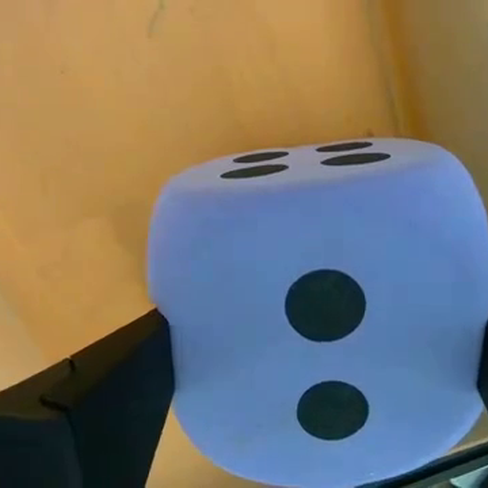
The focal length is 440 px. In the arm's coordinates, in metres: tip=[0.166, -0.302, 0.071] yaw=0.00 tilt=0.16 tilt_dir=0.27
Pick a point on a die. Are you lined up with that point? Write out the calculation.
Die: pixel (324, 279)
Where the gripper would land: (322, 321)
Gap right in the picture ≈ -0.004 m
Gap up in the picture ≈ 0.019 m
Picture right, in the arm's axes = (cos(yaw), sin(yaw)) = (cos(0.00), sin(0.00)) = (1.000, 0.000)
Picture up, in the arm's axes = (-sin(yaw), cos(yaw)) = (0.000, 1.000)
Move = gap right · picture right + gap up · picture up = -0.004 · (1.000, 0.000) + 0.019 · (0.000, 1.000) = (-0.004, 0.019) m
New position = tip + move = (0.166, -0.302) + (-0.004, 0.019) = (0.162, -0.283) m
Distance to move = √((-0.004)² + 0.019²) = 0.019 m
Lined up (within 0.02 m)? 0.019 < 0.02, so yes
